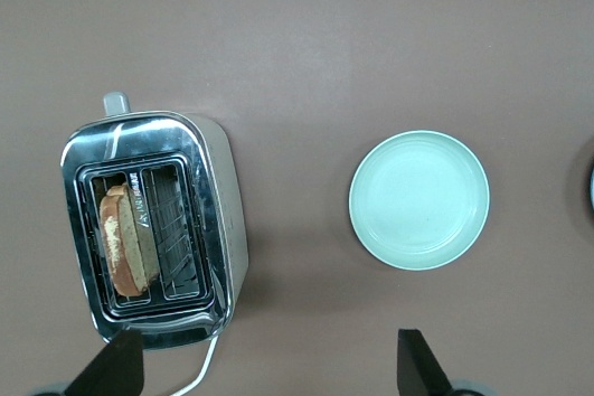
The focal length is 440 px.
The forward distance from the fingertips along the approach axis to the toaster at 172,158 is 274 millimetres.
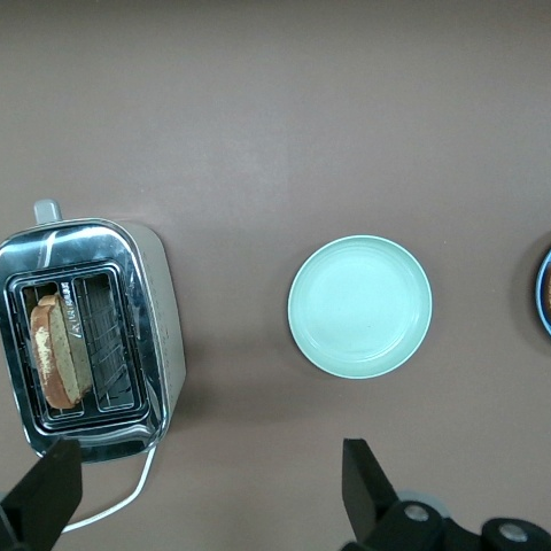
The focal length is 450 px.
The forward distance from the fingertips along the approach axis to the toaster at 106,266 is 274 millimetres.
